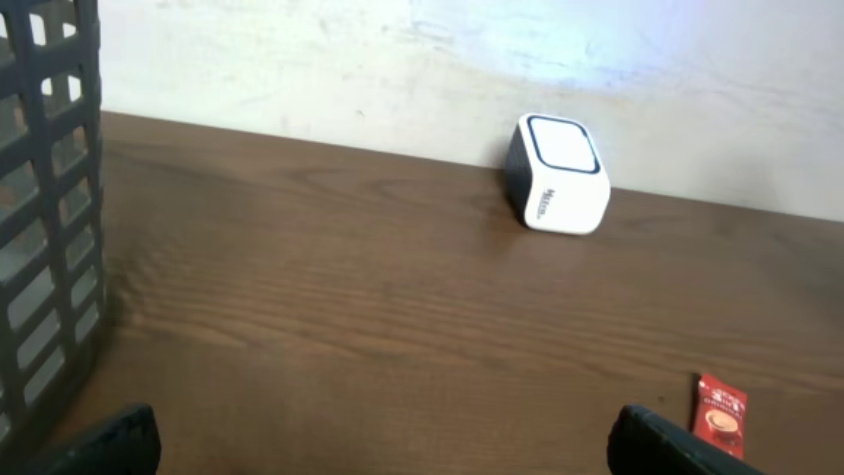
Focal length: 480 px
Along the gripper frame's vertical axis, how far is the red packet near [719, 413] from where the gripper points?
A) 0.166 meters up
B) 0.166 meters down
B) 0.166 meters down

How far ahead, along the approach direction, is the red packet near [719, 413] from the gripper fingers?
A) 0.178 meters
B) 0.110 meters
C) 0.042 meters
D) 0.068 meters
A) 0.178 meters

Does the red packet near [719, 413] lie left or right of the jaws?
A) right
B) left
A) right

